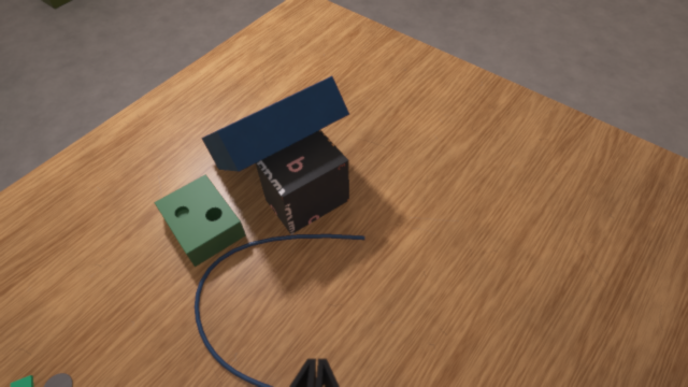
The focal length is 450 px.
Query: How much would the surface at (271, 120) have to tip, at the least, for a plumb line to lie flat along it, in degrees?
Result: 45
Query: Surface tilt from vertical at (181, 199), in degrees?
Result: 90
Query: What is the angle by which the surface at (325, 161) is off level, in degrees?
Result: 0
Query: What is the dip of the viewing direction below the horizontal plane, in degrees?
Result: 55
